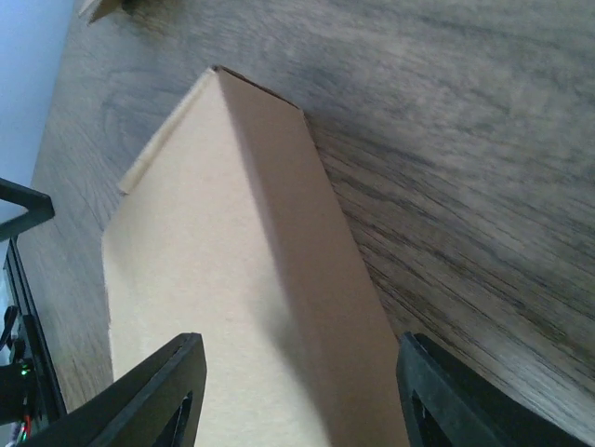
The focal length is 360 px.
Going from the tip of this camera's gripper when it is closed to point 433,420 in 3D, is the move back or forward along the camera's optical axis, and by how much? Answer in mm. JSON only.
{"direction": "back", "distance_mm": 17}

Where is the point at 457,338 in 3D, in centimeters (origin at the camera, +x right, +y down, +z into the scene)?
(5.4, 3.9, 12.1)

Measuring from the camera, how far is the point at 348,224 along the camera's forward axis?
0.15m

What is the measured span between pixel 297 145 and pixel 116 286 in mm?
120

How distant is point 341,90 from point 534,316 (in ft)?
0.38

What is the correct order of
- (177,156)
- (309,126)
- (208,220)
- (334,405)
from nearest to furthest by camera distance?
(334,405)
(208,220)
(177,156)
(309,126)

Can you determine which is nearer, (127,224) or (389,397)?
(389,397)

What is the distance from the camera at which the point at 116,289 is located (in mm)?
188

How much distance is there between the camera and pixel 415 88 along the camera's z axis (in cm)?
14.0

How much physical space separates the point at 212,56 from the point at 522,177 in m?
0.20

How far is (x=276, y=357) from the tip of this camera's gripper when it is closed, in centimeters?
1.2

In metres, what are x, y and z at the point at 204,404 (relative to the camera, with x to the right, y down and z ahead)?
(-0.032, 0.063, 0.125)

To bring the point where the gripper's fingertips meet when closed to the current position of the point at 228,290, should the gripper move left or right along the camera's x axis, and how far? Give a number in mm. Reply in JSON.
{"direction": "left", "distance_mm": 24}

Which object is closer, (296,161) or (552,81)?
(552,81)

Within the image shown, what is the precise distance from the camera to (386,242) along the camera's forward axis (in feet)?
0.47

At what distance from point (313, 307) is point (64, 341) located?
1.261ft

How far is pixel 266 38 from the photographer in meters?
0.20

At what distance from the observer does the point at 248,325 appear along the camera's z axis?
11.3cm

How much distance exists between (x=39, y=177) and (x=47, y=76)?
0.518 ft

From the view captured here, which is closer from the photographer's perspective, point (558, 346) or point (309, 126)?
point (558, 346)

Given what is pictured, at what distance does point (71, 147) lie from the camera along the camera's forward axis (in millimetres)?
427

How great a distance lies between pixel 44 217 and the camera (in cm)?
22.7

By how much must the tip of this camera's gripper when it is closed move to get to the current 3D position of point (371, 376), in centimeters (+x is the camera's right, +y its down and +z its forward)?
(2.2, 1.2, 1.5)

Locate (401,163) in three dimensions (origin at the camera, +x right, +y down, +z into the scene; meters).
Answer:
(0.041, -0.023, 0.141)

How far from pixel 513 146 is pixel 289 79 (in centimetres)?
11.4

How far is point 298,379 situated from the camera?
3.85 inches

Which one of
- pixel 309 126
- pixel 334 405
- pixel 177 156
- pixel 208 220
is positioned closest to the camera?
pixel 334 405
